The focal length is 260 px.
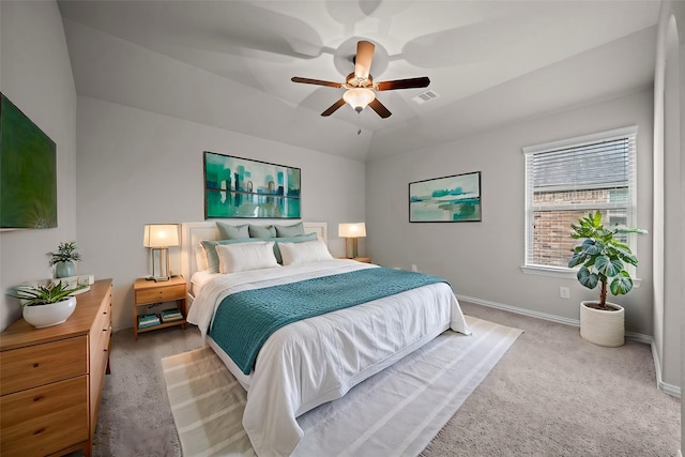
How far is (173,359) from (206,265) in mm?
1200

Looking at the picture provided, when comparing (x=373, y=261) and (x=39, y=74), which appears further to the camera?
(x=373, y=261)

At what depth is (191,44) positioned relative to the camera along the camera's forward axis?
97.0 inches

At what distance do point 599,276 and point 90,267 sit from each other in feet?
17.3

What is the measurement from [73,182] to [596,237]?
5.32m

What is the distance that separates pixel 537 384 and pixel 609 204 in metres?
2.24

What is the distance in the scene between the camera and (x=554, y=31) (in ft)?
7.41

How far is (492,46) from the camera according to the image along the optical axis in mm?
2428

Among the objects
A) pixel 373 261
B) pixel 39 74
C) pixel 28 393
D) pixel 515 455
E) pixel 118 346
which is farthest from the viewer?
pixel 373 261

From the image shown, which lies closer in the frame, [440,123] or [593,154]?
[593,154]

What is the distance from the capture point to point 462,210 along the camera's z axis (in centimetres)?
407

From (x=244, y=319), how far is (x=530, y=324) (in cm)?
324

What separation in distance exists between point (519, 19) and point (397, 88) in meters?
1.07

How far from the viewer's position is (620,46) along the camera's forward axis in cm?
237

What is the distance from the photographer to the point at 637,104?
2.70 m

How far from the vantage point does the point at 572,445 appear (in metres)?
1.47

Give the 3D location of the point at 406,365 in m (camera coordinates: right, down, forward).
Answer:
(0.55, 1.19, 2.26)

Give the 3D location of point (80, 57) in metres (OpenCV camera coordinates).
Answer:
(-2.47, -1.61, 2.46)

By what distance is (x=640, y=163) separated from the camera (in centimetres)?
268

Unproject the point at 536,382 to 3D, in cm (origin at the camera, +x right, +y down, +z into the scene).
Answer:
(151, 120, 204)

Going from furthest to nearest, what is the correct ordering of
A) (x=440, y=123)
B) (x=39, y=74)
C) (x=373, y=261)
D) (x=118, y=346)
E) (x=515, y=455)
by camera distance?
(x=373, y=261), (x=440, y=123), (x=118, y=346), (x=39, y=74), (x=515, y=455)

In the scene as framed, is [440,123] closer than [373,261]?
Yes

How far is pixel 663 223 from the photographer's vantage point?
2.04 m
